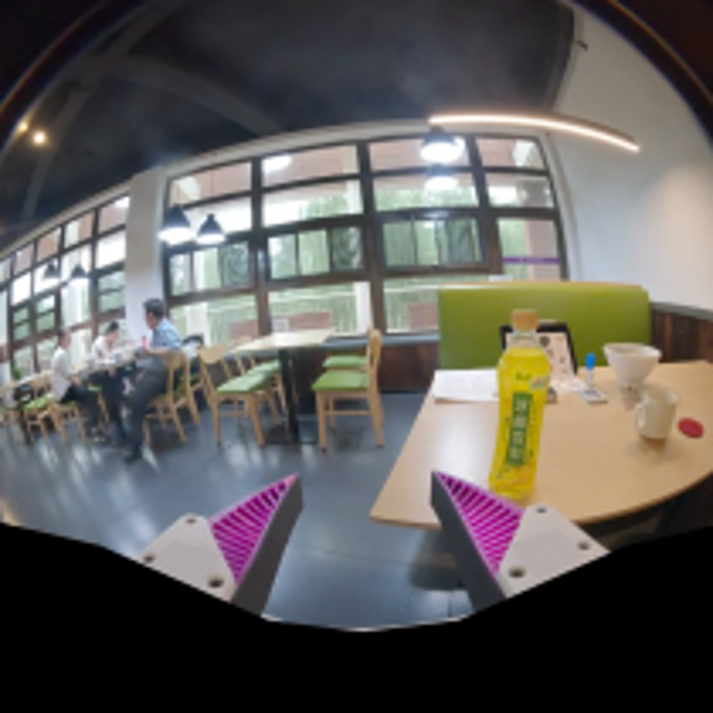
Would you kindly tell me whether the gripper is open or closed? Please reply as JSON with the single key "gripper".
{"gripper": "open"}

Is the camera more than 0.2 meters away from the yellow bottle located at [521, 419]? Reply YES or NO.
YES

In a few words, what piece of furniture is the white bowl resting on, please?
A wooden table

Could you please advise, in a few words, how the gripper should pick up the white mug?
Gently, keeping it upright

